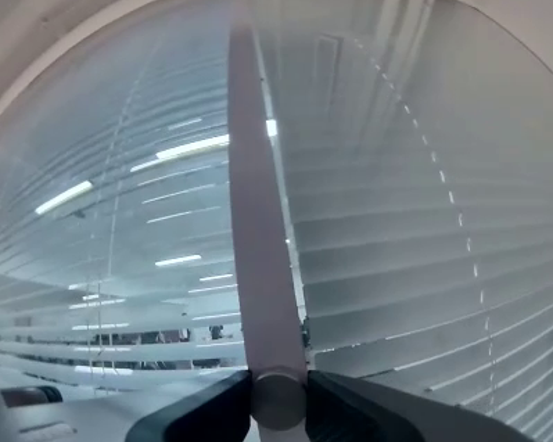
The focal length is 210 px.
Point (x=308, y=248) and point (x=247, y=266): which is further from the camera? Return JSON.
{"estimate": "point (x=308, y=248)"}

Point (x=136, y=277) and point (x=291, y=302): which is further from the camera? Return JSON.
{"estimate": "point (x=136, y=277)"}

Point (x=291, y=331) and point (x=93, y=363): which is further from the camera? Return JSON.
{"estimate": "point (x=93, y=363)"}

how far point (x=93, y=363) from point (x=291, y=302)
Measure in cm. Return JSON.
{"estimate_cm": 21.2}

How far is point (x=391, y=270) to point (x=308, y=248), in cm? Return JSON.
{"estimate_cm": 6.3}

is the camera less than 7 cm away from point (x=391, y=270)
Return JSON.
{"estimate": false}

Determine the distance from point (x=291, y=331) to point (x=247, y=266). Measure in cm. Return JSON.
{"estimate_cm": 4.2}

